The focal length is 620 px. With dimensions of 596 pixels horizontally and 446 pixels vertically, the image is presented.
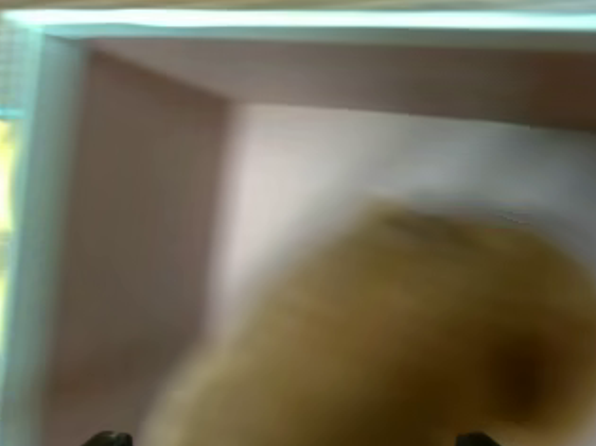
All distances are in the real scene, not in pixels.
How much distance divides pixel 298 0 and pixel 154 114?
0.231 ft

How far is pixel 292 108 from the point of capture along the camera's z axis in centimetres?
19.3

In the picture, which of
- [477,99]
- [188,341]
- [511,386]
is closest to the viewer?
[477,99]

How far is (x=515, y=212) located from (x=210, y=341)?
0.102m

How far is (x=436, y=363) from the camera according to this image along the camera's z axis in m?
0.176

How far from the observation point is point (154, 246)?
0.165 meters

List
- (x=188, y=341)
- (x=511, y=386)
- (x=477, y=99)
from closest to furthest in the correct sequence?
(x=477, y=99), (x=511, y=386), (x=188, y=341)

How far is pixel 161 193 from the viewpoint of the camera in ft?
0.542

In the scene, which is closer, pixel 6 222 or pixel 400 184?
pixel 6 222

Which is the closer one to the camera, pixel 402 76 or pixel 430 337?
pixel 402 76

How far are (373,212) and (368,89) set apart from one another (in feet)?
0.147

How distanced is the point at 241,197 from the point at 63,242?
7.5 centimetres

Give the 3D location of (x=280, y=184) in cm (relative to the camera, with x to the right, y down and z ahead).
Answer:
(-0.5, -1.2, 19.5)

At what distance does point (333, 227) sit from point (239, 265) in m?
0.034

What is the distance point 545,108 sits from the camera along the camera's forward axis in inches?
5.64

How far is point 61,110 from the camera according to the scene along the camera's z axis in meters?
0.127

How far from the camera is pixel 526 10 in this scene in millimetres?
173

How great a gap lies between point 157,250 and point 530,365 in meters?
0.107

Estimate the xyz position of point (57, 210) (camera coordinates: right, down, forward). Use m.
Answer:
(-0.052, -0.003, 0.131)

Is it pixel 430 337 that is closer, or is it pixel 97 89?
pixel 97 89

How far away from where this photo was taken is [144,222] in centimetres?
16.0

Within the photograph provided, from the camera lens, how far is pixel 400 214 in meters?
0.181

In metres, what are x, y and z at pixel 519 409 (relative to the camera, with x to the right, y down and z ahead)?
(0.061, 0.051, 0.168)
